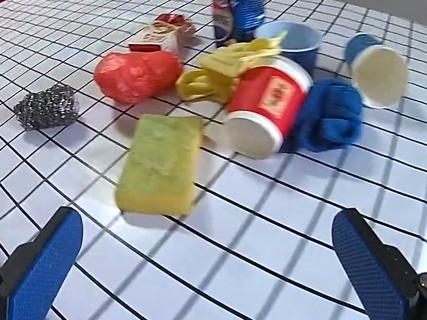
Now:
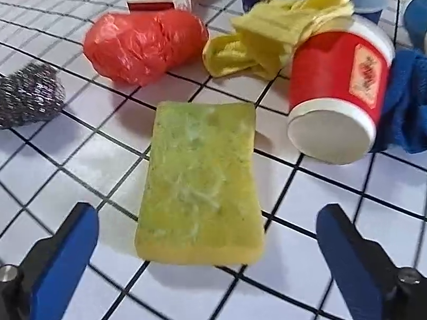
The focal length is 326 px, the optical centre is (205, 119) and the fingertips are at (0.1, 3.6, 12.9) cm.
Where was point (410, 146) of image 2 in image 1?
[315, 148]
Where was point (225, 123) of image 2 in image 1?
[181, 127]
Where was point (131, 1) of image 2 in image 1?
[131, 42]
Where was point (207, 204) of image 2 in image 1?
[160, 174]
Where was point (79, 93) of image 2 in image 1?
[89, 108]
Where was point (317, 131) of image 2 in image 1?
[239, 134]
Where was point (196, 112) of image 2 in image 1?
[163, 120]
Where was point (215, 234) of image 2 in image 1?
[161, 191]
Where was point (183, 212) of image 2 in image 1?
[144, 179]
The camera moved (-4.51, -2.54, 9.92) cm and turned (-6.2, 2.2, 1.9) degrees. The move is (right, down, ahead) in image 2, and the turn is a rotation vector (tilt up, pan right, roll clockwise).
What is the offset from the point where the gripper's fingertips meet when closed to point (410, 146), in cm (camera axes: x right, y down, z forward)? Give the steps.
Same point in image 1: (315, 148)
Lens distortion: too large to triangulate
Estimated depth ≈ 17.6 cm
Right of the camera ≈ 12.9 cm
Down from the camera ≈ 1.7 cm
Offset = (right, down, depth) - fingertips = (12.9, 1.7, 17.6) - (0.1, 3.6, 12.9) = (12.8, -1.9, 4.7) cm
Would the fingertips close on that exact spot? no
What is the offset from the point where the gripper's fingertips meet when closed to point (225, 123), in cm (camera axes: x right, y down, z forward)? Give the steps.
Same point in image 1: (181, 127)
Lens distortion: small
With the camera's turn undone = (181, 127) rotated by (6.2, -2.2, -1.9) degrees = (168, 93)
Parallax in x = 168 - 225 = -57 px
Pixels from centre = 168 - 205 = -37 px
Depth = (focal length × move right - pixels from centre × move ahead) / parallax = (326 × (-4.51) - (-37) × 9.92) / (-57) = (-1470.26 - (-367.04)) / (-57) = -1103.22 / (-57) = 19.4 cm
Right of the camera = (x - centre x) × depth / focal length = (225 - 205) × 19.4 / 326 = 1.2 cm
Down from the camera = (y - centre y) × depth / focal length = (123 - 119) × 19.4 / 326 = 0.2 cm
Offset = (right, down, depth) - fingertips = (1.2, 0.2, 19.4) - (0.1, 3.6, 12.9) = (1.1, -3.4, 6.5) cm
Would the fingertips close on that exact spot? no
